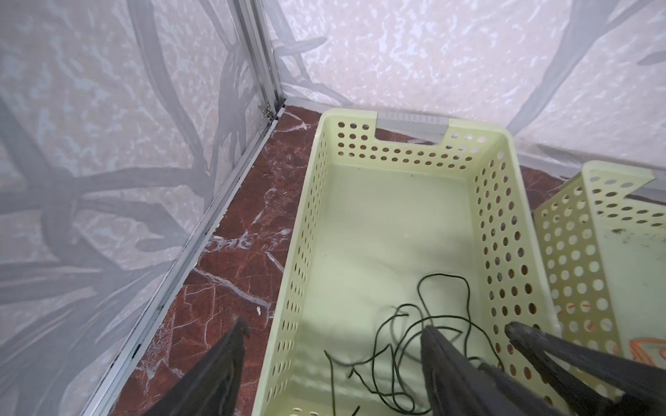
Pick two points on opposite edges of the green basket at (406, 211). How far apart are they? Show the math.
True size: about 21.5 cm
Edge pixels: (285, 264), (539, 254)
Apparent size = sqrt((539 - 285)^2 + (264 - 254)^2) = 254 px
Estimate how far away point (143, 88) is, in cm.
23.8
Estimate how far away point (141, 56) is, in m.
0.23
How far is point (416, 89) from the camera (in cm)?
34.3
